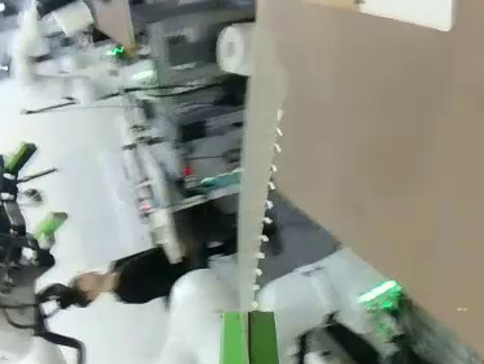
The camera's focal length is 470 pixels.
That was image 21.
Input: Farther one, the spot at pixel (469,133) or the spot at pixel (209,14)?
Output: spot at pixel (209,14)
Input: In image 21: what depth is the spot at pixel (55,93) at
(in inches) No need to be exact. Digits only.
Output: 86
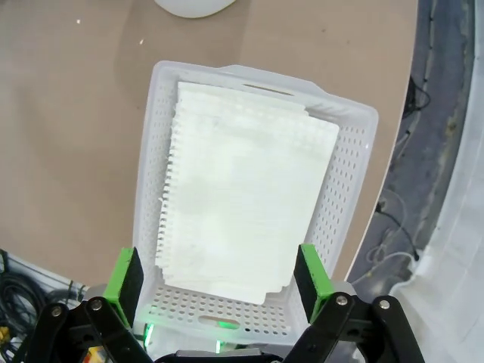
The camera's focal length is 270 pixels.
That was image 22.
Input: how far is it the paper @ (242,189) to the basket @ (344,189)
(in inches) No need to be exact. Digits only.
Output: 5
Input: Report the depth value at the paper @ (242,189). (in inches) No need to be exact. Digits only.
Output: 13
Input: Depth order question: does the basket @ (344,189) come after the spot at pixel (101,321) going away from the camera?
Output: Yes
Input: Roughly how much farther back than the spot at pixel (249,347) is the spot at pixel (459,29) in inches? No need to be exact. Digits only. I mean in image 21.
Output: 11
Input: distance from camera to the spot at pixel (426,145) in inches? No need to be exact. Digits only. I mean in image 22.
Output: 47
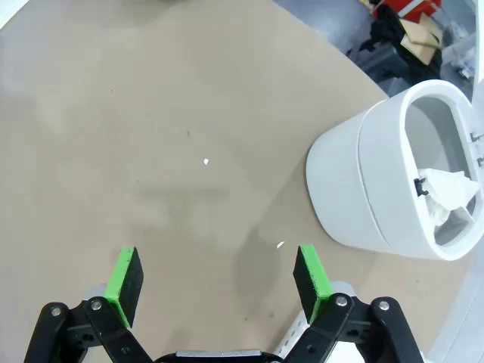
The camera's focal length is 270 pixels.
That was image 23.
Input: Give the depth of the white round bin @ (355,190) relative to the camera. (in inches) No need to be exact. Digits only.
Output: 8
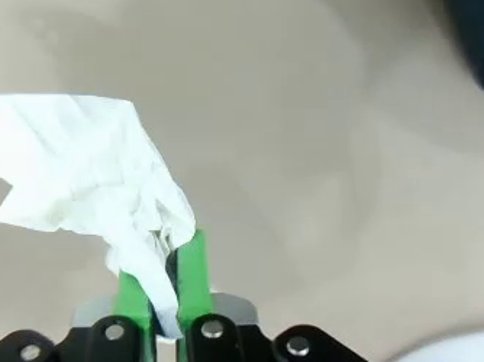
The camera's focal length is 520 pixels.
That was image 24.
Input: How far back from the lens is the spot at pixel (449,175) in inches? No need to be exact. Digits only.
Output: 9
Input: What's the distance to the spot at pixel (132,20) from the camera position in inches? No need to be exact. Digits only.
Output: 7
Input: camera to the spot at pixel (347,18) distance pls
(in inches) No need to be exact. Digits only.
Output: 7
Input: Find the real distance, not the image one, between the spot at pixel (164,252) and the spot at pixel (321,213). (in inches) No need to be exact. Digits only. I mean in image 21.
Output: 81
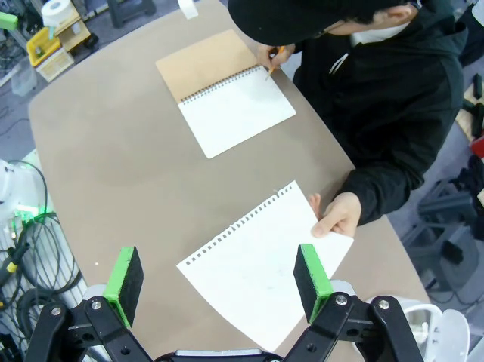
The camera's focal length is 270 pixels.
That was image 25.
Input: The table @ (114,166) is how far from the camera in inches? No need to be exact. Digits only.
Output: 21
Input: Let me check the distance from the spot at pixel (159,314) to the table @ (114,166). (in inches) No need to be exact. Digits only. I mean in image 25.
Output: 12
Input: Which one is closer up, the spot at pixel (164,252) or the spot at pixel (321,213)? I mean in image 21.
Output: spot at pixel (321,213)
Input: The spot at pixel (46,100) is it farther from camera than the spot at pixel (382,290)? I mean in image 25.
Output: Yes
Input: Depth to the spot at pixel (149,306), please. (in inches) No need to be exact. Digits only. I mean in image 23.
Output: 9
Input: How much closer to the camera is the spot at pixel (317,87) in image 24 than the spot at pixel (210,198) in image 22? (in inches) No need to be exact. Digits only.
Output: 5
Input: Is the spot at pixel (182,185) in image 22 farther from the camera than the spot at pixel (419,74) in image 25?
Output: No
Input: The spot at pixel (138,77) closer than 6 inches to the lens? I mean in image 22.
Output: No
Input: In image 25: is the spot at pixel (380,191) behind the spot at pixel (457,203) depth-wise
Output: No
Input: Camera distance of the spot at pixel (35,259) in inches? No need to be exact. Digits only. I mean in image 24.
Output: 9
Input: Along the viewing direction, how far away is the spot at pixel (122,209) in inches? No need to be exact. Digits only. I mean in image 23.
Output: 9
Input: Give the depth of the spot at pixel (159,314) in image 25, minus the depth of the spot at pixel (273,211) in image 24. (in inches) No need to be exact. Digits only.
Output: 10
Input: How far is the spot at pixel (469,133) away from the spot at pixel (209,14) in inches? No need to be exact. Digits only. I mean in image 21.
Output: 80
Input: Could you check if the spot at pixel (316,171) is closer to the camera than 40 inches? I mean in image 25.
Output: Yes
